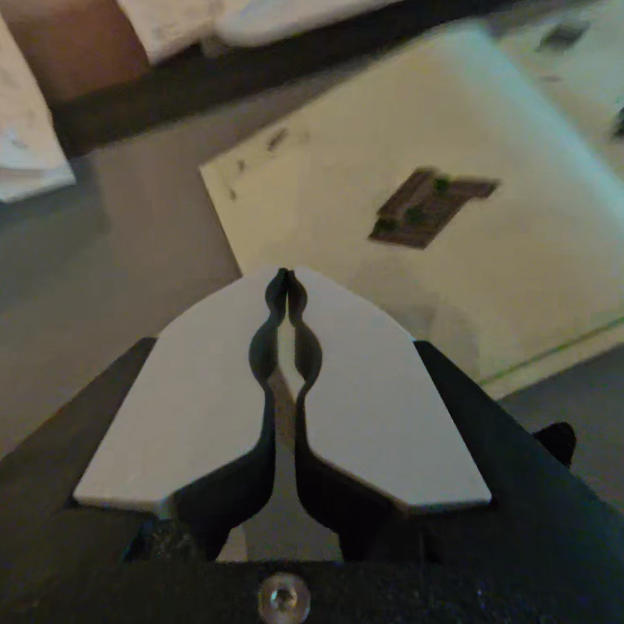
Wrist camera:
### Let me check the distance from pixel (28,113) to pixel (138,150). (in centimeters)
Close to 5.8 cm.

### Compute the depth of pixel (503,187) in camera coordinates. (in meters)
0.203 m.

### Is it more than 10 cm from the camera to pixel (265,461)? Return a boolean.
false

